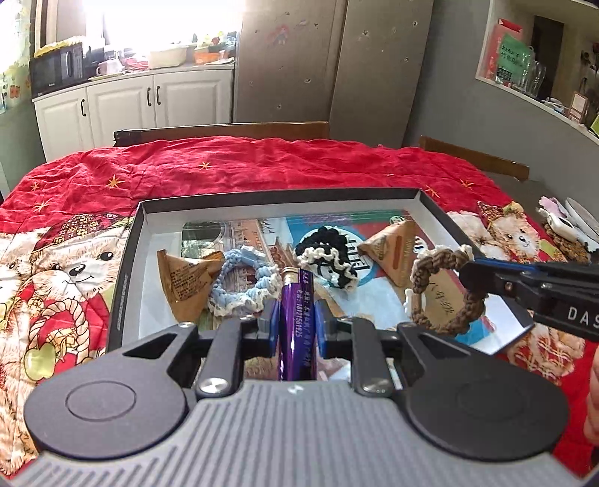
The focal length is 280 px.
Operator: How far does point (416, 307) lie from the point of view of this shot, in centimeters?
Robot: 20.0 cm.
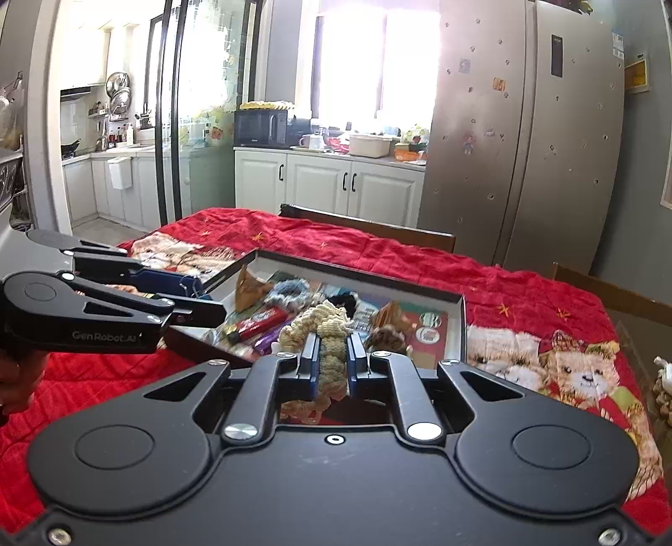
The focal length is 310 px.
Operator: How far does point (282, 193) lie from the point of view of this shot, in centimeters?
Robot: 206.0 cm.
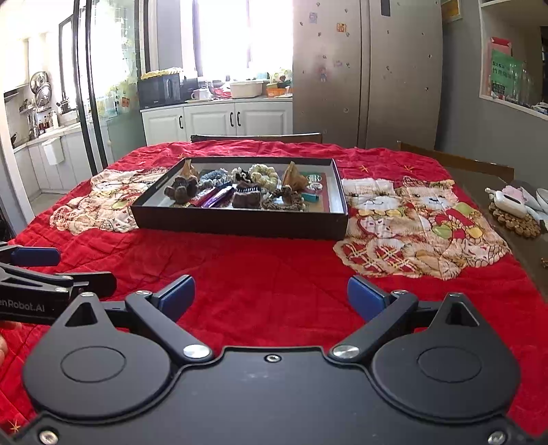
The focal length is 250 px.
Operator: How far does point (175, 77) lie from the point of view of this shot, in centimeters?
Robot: 175.2 cm.
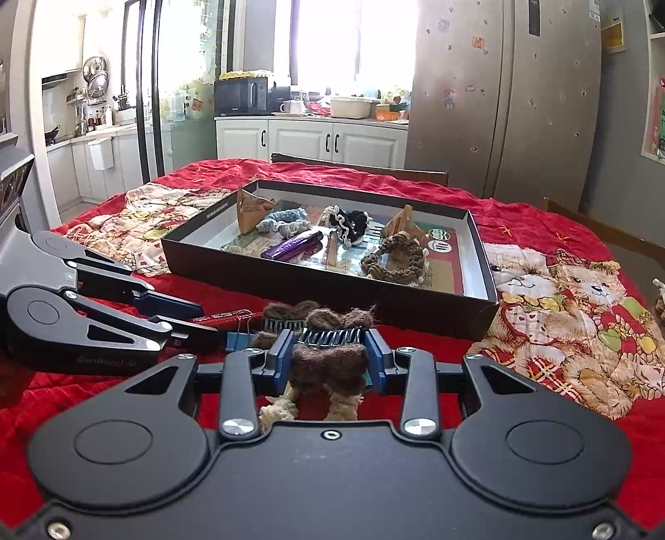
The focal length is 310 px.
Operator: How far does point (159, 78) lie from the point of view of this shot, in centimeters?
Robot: 147.1 cm.
